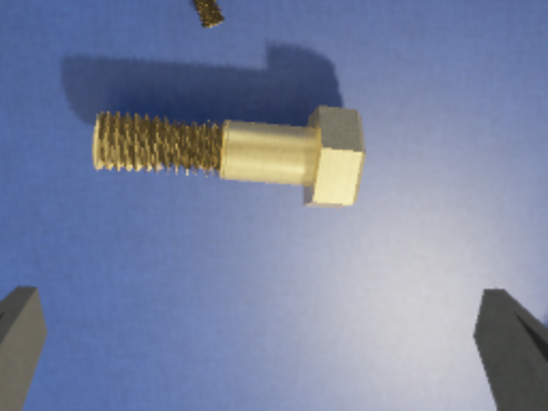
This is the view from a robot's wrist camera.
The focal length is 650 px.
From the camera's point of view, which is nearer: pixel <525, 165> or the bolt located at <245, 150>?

the bolt located at <245, 150>

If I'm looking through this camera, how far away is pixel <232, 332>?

approx. 10.4 inches

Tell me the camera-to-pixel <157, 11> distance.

approx. 8.1 inches

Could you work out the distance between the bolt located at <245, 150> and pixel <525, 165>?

approx. 4.5 inches

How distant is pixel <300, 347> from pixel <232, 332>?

approx. 1.2 inches

